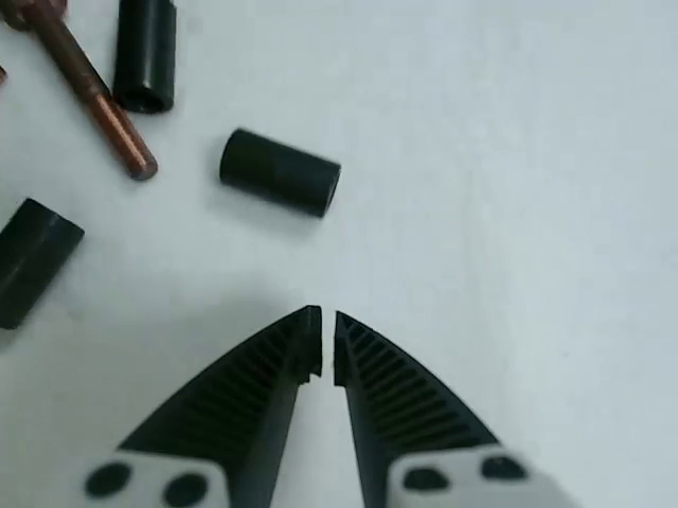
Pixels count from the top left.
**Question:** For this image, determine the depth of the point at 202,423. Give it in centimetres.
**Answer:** 8.9 centimetres, roughly.

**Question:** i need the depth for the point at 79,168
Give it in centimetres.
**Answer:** Roughly 15.1 centimetres.

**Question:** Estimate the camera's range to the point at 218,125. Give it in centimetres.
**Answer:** It's roughly 15.7 centimetres from the lens.

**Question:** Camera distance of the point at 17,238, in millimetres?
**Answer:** It's 131 millimetres away.

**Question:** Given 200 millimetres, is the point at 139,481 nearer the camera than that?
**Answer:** Yep.

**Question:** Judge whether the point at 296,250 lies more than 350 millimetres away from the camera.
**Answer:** Nope.

